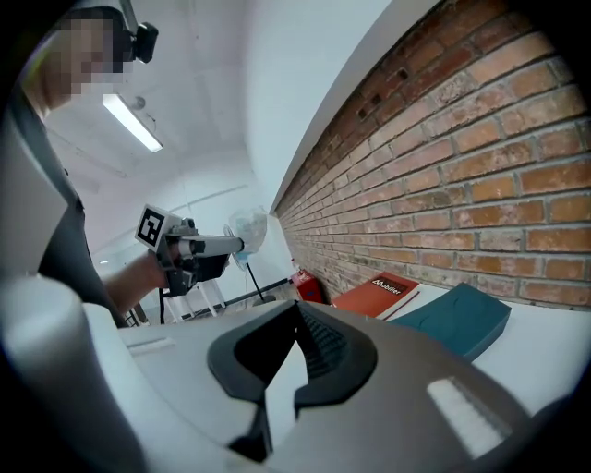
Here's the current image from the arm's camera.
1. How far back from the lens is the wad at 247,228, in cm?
~22.6 cm
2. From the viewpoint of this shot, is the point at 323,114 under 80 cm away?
yep
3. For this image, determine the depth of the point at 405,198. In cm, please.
~36.8 cm
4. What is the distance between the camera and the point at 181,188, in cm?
~224.3 cm
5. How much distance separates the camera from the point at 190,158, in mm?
~2276 mm
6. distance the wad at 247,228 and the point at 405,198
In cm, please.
~45.8 cm
